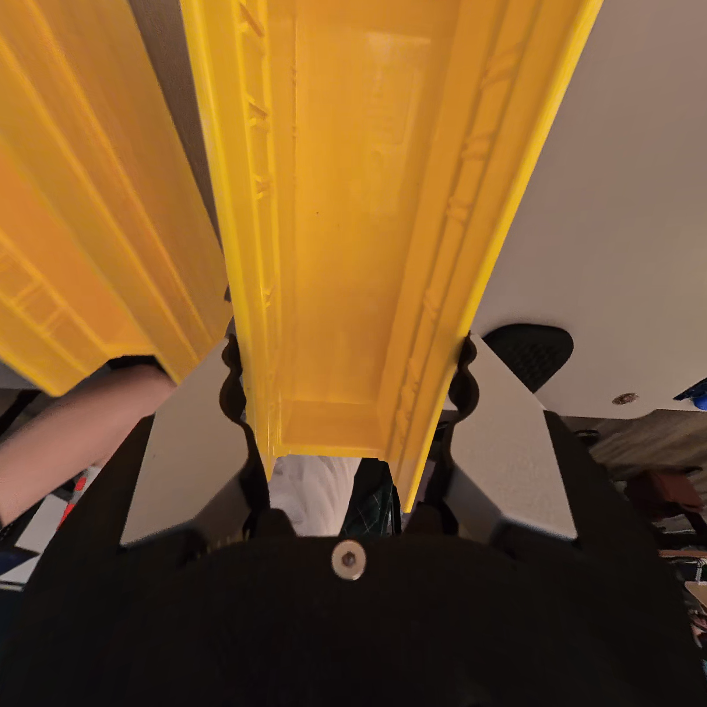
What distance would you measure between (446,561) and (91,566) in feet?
0.205

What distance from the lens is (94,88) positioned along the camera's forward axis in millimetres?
141

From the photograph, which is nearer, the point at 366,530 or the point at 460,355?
the point at 460,355

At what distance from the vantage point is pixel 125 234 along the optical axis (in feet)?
0.520

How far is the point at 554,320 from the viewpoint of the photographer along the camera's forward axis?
0.371 m

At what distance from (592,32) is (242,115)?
0.246 metres

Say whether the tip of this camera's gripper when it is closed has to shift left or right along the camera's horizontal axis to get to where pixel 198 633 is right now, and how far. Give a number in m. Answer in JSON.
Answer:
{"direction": "left", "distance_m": 0.021}

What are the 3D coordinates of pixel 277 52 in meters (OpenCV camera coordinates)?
(-0.032, -0.125, 0.124)

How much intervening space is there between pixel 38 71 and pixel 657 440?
3071 mm

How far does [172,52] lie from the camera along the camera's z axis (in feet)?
0.651

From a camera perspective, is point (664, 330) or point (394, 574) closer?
point (394, 574)

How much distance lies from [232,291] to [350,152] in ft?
0.355

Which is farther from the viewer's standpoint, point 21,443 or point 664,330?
point 664,330

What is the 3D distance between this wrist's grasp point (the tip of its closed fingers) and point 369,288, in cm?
6.7

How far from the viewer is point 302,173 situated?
167 mm

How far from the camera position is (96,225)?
14.2cm

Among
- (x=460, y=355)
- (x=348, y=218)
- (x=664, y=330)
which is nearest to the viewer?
(x=460, y=355)

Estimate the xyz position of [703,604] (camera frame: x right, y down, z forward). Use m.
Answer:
(2.479, 1.780, 2.101)

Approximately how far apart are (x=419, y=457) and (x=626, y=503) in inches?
4.73

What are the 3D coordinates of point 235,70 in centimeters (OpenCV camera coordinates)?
(-3.7, -8.8, 9.3)

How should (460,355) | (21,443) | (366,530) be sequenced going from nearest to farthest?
1. (460,355)
2. (21,443)
3. (366,530)

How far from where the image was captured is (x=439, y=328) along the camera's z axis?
5.59 inches

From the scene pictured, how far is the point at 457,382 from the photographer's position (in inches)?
4.33

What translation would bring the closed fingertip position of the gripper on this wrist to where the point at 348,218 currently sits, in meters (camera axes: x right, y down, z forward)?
(-0.001, -0.070, 0.029)

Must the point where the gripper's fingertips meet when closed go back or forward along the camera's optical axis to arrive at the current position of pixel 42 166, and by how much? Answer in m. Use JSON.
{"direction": "back", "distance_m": 0.036}

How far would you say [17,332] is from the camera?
19.8 centimetres
